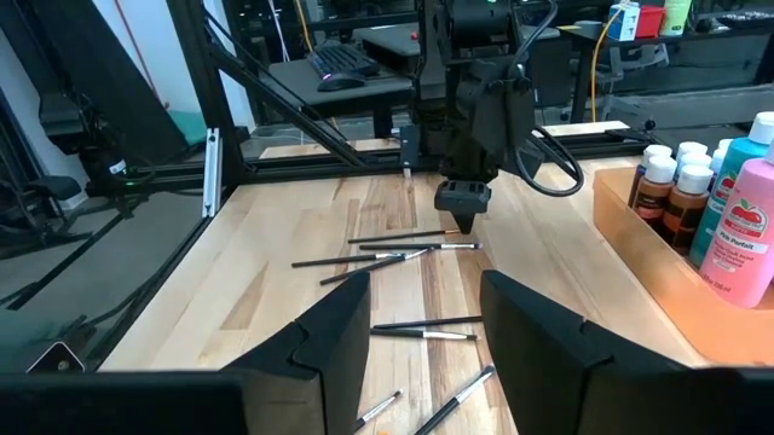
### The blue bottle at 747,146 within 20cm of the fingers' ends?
no

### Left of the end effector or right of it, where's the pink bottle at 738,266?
Right, I think.

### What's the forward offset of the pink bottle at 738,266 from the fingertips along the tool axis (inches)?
About 8.4in along the axis.

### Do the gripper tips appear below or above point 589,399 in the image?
The gripper tips appear above point 589,399 in the image.

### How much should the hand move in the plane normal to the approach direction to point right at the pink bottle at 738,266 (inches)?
Go 11.6in right and 4.2in down.

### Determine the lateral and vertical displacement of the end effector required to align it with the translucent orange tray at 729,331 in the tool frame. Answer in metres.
Shift 0.251m right and 0.135m down.

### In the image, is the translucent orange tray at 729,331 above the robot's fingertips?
No.

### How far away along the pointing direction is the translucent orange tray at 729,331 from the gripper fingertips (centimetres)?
Close to 15.7cm.

